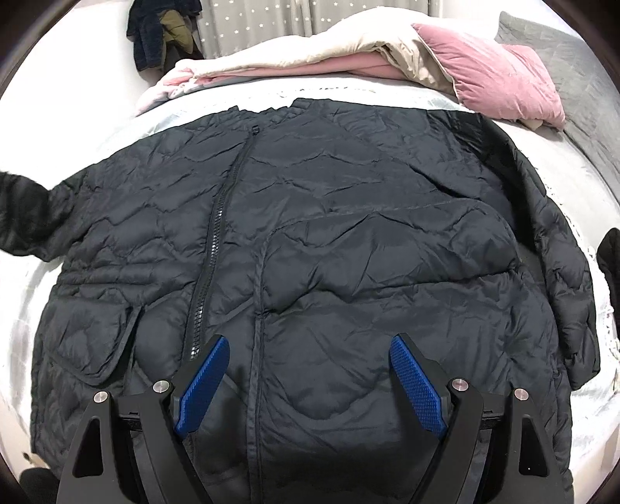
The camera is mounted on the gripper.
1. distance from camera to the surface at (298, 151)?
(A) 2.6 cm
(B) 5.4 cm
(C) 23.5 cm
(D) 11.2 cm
C
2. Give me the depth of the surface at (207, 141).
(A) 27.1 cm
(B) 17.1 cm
A
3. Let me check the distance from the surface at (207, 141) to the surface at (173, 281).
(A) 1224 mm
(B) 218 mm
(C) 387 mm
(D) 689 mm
B
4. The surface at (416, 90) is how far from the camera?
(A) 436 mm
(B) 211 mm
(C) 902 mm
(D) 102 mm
A
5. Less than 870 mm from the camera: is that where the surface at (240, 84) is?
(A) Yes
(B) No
A
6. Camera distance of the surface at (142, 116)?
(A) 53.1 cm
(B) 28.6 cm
A
